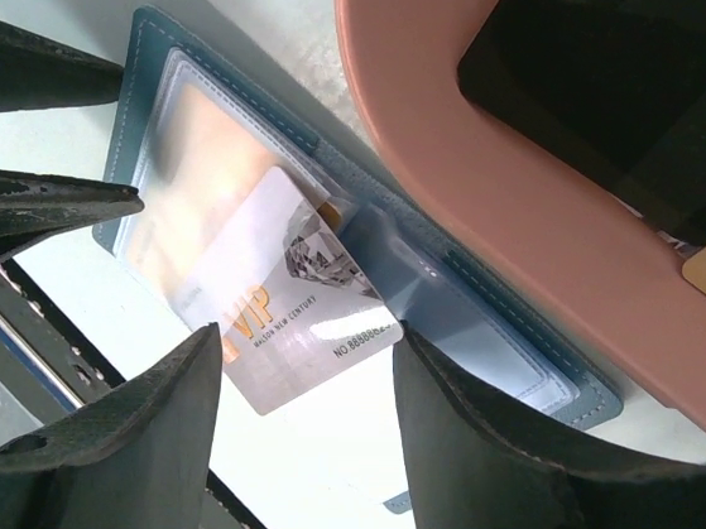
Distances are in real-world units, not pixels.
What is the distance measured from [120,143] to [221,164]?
4.1 cm

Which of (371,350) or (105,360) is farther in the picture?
(105,360)

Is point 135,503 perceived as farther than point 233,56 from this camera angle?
No

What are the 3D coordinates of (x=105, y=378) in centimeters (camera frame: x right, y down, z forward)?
(-13.1, 6.0, 27.6)

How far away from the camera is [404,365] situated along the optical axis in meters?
0.14

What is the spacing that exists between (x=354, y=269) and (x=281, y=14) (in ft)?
0.21

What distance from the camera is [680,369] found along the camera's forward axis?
0.09m

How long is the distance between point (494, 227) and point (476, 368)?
0.209 feet

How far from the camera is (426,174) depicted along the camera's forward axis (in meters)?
0.09

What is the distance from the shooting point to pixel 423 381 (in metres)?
0.12

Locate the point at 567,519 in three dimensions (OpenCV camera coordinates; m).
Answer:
(0.020, 0.024, 0.052)

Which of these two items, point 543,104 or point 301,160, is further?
point 301,160

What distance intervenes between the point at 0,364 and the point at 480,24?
0.35 metres

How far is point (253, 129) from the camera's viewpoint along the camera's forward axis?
13.8 centimetres

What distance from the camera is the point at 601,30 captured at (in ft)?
0.30

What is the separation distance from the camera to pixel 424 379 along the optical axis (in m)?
0.11

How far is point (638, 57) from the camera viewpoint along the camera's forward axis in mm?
91

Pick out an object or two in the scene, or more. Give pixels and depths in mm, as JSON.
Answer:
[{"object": "black card", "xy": [657, 86], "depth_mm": 92}, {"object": "salmon-pink oval tray", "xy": [480, 187], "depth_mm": 94}]
